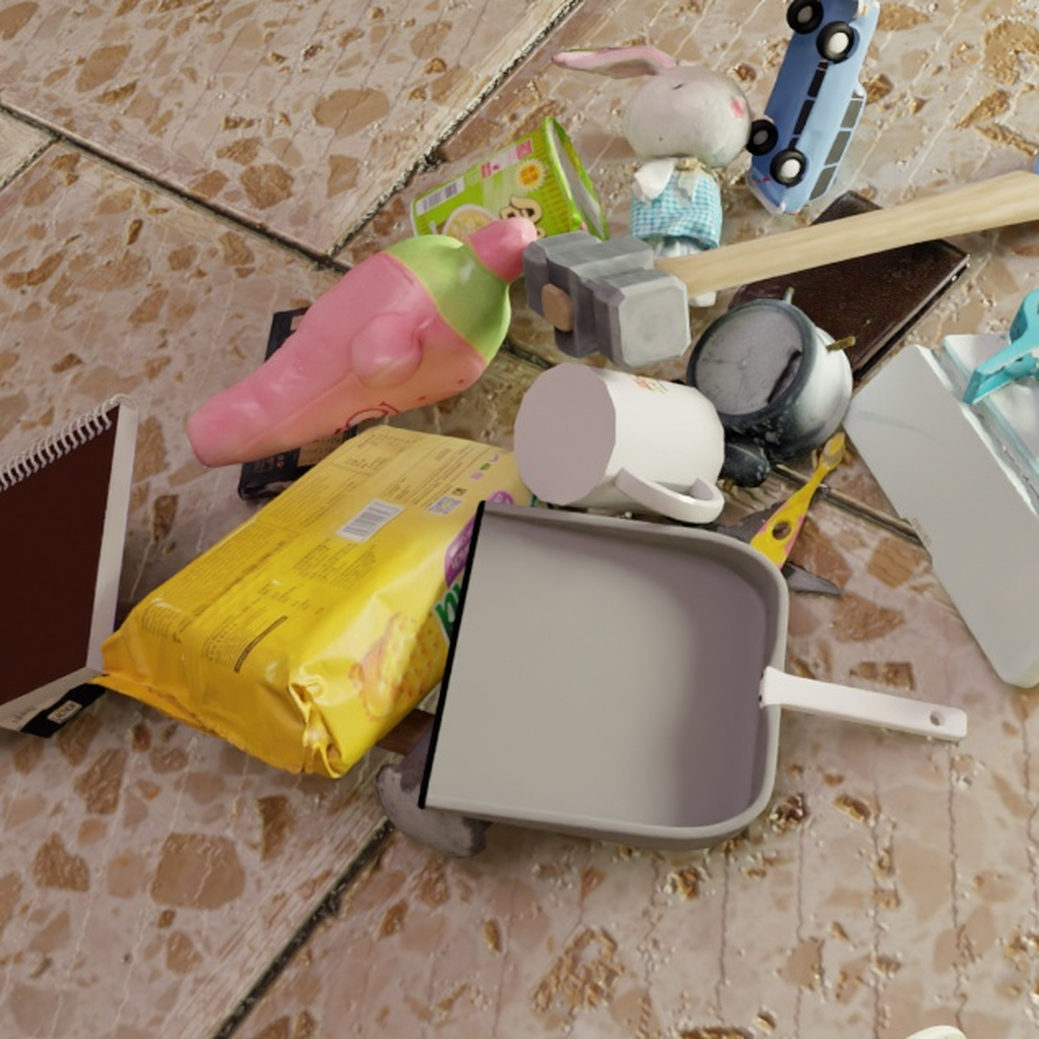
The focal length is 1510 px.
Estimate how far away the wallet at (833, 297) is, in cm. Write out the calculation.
Endpoints: (729, 309), (967, 256)
Actual size: about 14.9 cm
Size in the image = sqrt((967 - 729)^2 + (309 - 256)^2) = 244 px
Distance from the camera = focal length * actual size / size in the image = 1510 * 14.9 / 244 = 92.2 cm
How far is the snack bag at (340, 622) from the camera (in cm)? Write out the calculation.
Endpoints: (198, 729), (495, 445)
Actual size: about 22.1 cm
Size in the image = sqrt((495 - 198)^2 + (729 - 445)^2) = 411 px
Distance from the camera = focal length * actual size / size in the image = 1510 * 22.1 / 411 = 81.2 cm
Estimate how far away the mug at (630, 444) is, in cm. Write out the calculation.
Endpoints: (513, 428), (724, 456)
Actual size: about 11.4 cm
Size in the image = sqrt((724 - 513)^2 + (456 - 428)^2) = 213 px
Distance from the camera = focal length * actual size / size in the image = 1510 * 11.4 / 213 = 80.8 cm
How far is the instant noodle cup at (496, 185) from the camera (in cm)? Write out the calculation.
Endpoints: (409, 212), (603, 210)
Actual size: about 12.7 cm
Size in the image = sqrt((603 - 409)^2 + (212 - 210)^2) = 194 px
Distance from the camera = focal length * actual size / size in the image = 1510 * 12.7 / 194 = 98.9 cm
